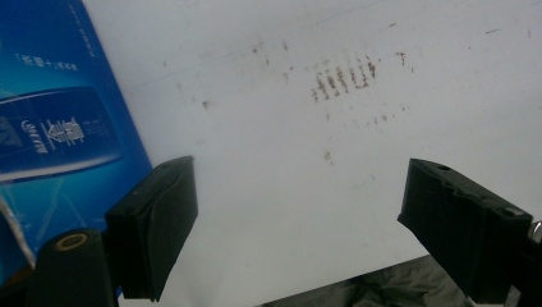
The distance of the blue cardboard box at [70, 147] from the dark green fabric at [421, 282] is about 0.50 meters.
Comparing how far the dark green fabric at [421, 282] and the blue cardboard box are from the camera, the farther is the dark green fabric.
